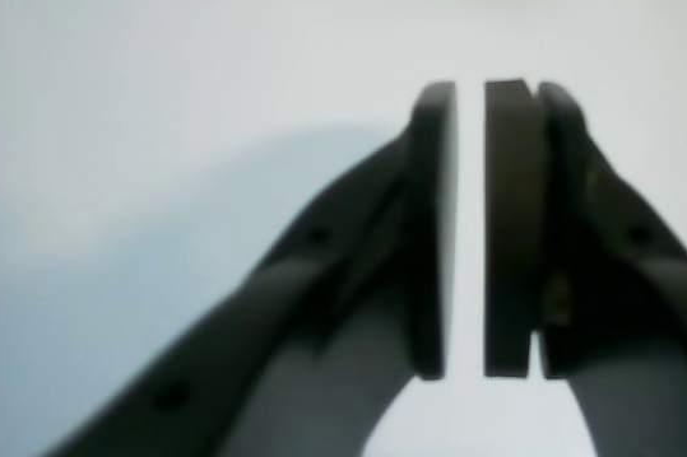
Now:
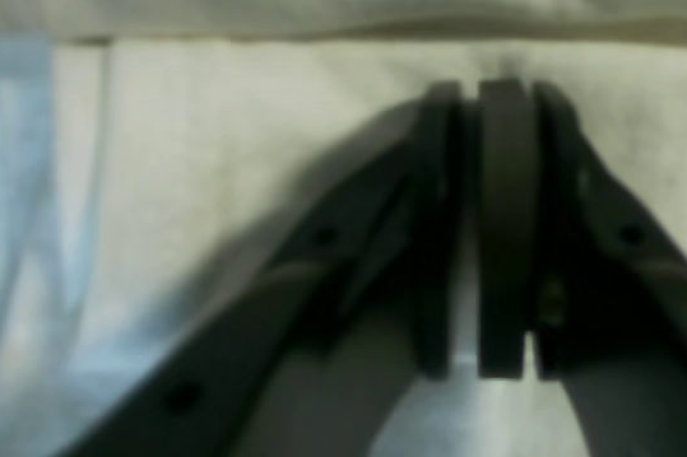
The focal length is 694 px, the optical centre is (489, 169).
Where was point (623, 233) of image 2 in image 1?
on the gripper
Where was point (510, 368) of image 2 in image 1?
on the gripper
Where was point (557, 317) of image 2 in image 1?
on the gripper
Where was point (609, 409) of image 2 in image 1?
on the gripper
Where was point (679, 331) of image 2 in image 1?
on the gripper
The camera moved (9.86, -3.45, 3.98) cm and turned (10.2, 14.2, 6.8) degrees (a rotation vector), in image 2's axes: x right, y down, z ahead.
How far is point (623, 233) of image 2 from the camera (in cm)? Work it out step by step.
Same point in image 1: it moves with the camera, so can't triangulate
Estimated depth ≈ 8.8 cm
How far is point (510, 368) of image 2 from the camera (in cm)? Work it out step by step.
Same point in image 1: it moves with the camera, so can't triangulate
Estimated depth ≈ 9.7 cm
